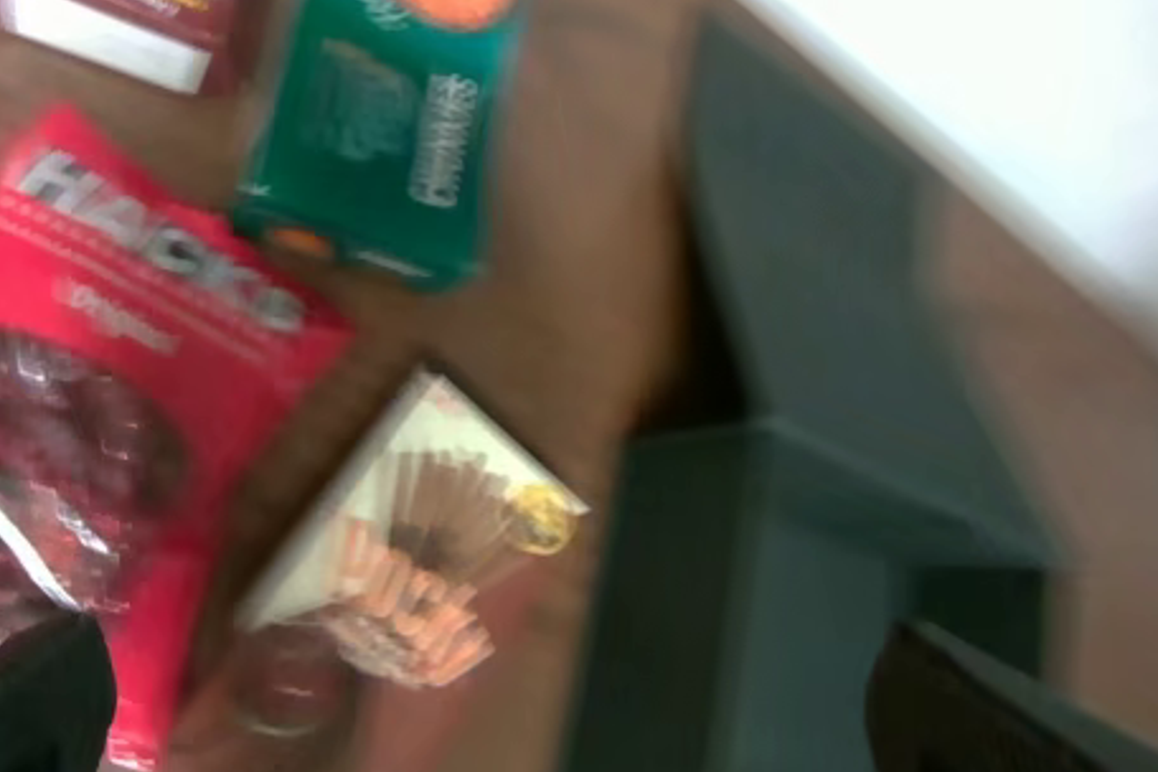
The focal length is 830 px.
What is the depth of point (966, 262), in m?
0.50
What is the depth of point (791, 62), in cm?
44.3
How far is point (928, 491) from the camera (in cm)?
33.7
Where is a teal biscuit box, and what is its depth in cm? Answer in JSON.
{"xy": [361, 181], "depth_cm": 26.0}
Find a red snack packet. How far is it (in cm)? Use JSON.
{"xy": [107, 359], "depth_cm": 22.5}
